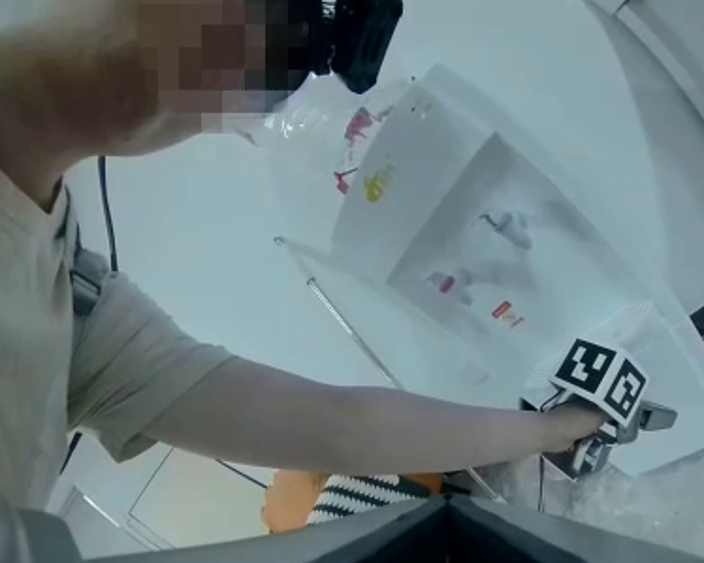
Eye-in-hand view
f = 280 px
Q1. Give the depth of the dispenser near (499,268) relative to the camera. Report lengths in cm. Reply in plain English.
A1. Along the camera's viewing axis, the dispenser near (499,268) is 36 centimeters out.

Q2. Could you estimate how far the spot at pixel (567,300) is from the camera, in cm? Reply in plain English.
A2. From the viewpoint of this photo, the spot at pixel (567,300) is 32 centimeters away.

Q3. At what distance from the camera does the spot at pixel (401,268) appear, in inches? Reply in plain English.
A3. The spot at pixel (401,268) appears at a camera distance of 16 inches.

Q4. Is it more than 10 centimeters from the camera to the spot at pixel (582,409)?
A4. yes

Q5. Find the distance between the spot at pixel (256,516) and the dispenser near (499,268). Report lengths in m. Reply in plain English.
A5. The estimated distance from the dispenser near (499,268) to the spot at pixel (256,516) is 2.95 meters.

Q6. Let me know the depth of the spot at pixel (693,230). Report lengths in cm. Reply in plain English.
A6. The spot at pixel (693,230) has a depth from the camera of 35 centimeters.

